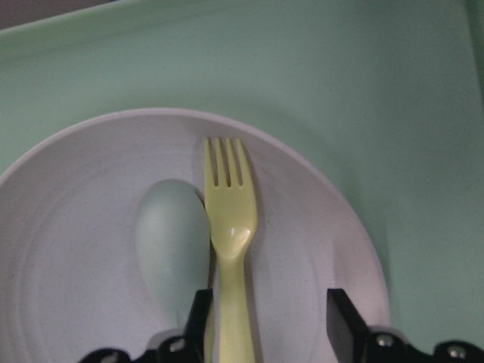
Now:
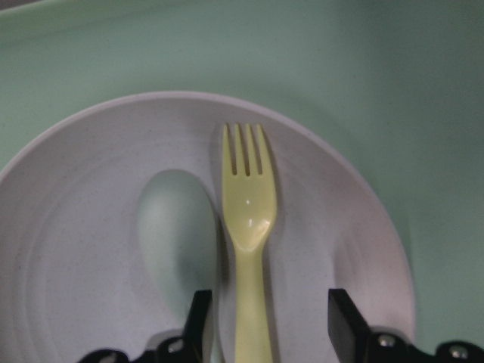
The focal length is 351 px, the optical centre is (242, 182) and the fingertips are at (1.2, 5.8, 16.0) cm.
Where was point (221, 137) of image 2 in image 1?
[203, 150]
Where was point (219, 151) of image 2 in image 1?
[201, 163]
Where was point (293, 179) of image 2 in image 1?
[273, 189]
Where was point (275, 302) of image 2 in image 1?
[257, 307]
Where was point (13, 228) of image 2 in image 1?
[6, 238]
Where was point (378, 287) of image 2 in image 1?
[355, 291]
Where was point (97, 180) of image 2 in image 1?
[86, 191]
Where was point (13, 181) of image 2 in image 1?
[5, 193]
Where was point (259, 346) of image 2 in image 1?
[242, 349]
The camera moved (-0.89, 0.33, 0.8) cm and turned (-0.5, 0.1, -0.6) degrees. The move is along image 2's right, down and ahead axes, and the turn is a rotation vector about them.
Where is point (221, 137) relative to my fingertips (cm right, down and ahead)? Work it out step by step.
In image 1: (203, 150)
Lens distortion: small
Corrected for the turn = (203, 150) rotated by (0.5, -0.1, 0.6) degrees = (203, 146)
Shift in x = 203 - 221 = -18 px
Pixels from centre = 203 - 242 = -39 px
Depth = (focal length * move right - pixels from centre * move ahead) / shift = (351 * (-0.89) - (-39) * 0.8) / (-18) = (-312.39 - (-31.2)) / (-18) = -281.19 / (-18) = 15.6 cm
Right of the camera = (x - centre x) * depth / focal length = (221 - 242) * 15.6 / 351 = -0.9 cm
Down from the camera = (y - centre y) * depth / focal length = (137 - 182) * 15.6 / 351 = -2.0 cm
From the fingertips = (right, down, depth) - fingertips = (-0.9, -2.0, 15.6) - (1.2, 5.8, 16.0) = (-2.1, -7.8, -0.4) cm
Would the fingertips close on that exact spot? no
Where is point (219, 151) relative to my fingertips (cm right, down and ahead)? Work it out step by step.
In image 1: (201, 163)
Lens distortion: small
Corrected for the turn = (201, 163) rotated by (0.5, -0.1, 0.6) degrees = (201, 159)
Shift in x = 201 - 219 = -18 px
Pixels from centre = 201 - 242 = -41 px
Depth = (focal length * move right - pixels from centre * move ahead) / shift = (351 * (-0.89) - (-41) * 0.8) / (-18) = (-312.39 - (-32.8)) / (-18) = -279.59 / (-18) = 15.5 cm
Right of the camera = (x - centre x) * depth / focal length = (219 - 242) * 15.5 / 351 = -1.0 cm
Down from the camera = (y - centre y) * depth / focal length = (151 - 182) * 15.5 / 351 = -1.4 cm
From the fingertips = (right, down, depth) - fingertips = (-1.0, -1.4, 15.5) - (1.2, 5.8, 16.0) = (-2.2, -7.2, -0.5) cm
Would the fingertips close on that exact spot? no
